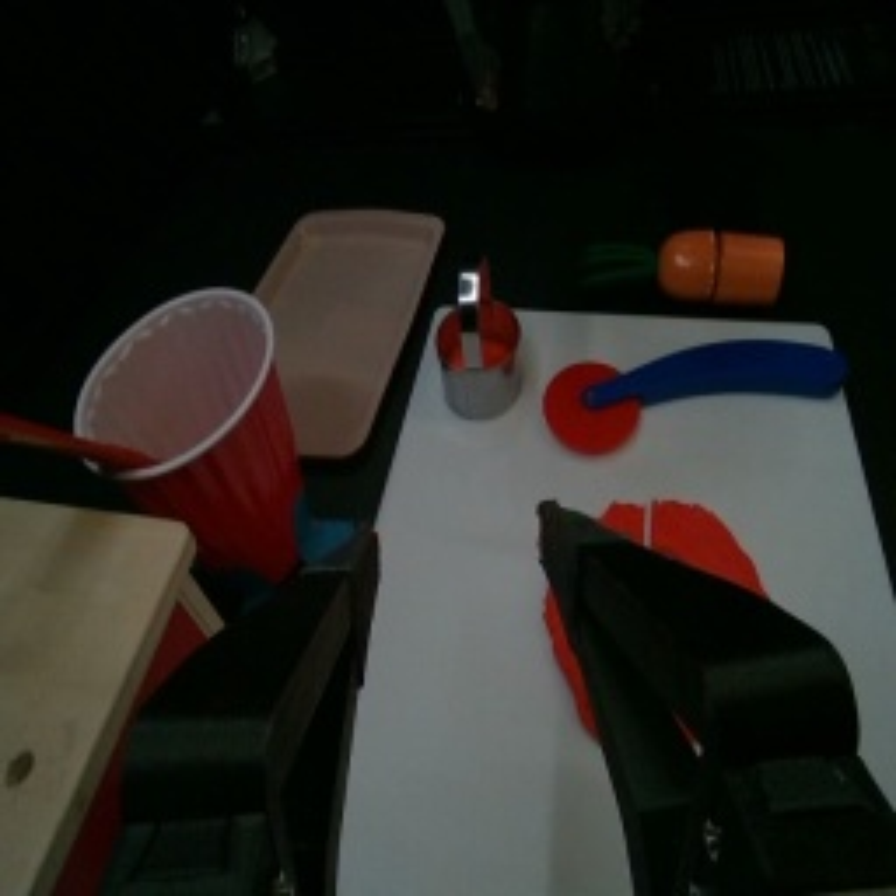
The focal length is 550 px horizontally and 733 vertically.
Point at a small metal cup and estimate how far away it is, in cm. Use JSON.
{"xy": [477, 351], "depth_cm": 29.6}
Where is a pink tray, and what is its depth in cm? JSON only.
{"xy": [344, 292], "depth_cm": 40.7}
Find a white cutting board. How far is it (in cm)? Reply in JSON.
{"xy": [474, 771], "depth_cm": 23.0}
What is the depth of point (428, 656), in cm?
25.9
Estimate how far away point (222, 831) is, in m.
0.07
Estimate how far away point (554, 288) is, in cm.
37.1
